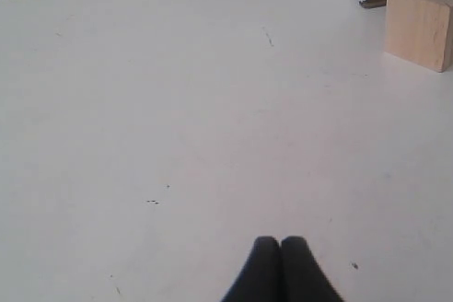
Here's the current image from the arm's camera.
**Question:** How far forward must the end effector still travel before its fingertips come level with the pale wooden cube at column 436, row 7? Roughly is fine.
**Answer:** approximately 33 centimeters

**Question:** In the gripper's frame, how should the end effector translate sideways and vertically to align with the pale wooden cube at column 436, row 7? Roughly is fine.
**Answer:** right by 15 centimeters, up by 5 centimeters

